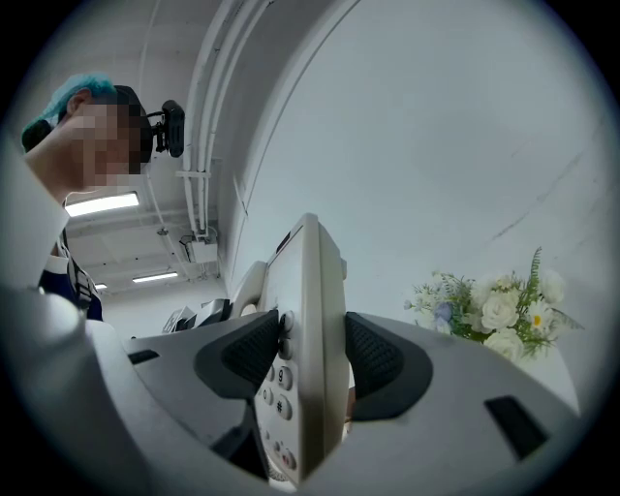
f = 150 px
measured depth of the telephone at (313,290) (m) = 0.091
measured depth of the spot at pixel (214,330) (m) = 0.060
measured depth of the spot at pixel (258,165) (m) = 1.031
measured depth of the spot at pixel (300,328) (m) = 0.078
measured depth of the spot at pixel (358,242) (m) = 0.460
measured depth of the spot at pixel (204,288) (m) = 4.103
